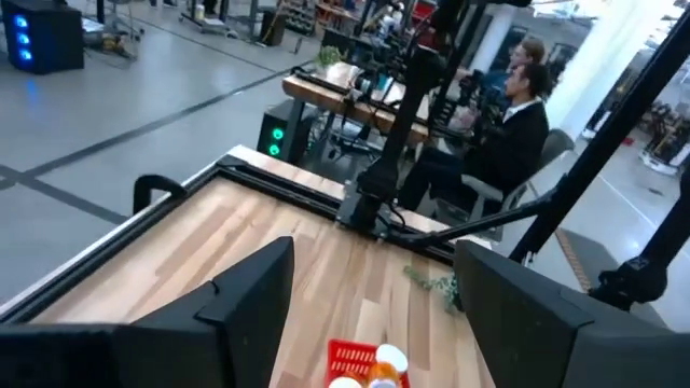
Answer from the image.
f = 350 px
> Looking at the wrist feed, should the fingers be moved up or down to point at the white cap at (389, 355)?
down
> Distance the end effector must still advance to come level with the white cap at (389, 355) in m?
0.278
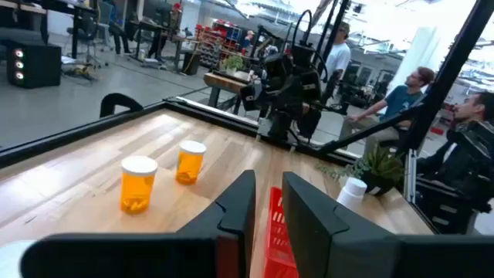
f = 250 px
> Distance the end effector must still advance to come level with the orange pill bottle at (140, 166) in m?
0.192
